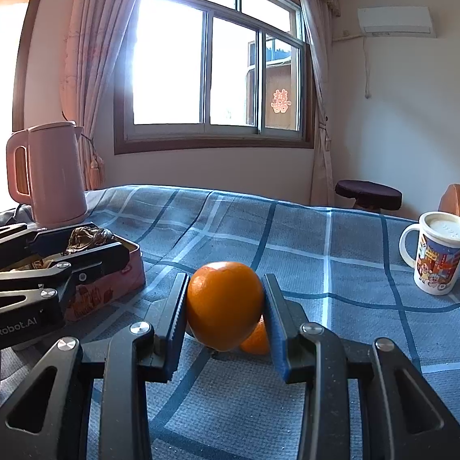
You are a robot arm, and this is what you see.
**To grasp the orange at (223, 292), what opening width is needed?
Options: 2.0 centimeters | 3.1 centimeters**
3.1 centimeters

**In the actual world, the printed white mug at (431, 272) is how far from the orange at (223, 292)?
Options: 18.7 centimeters | 32.1 centimeters**
32.1 centimeters

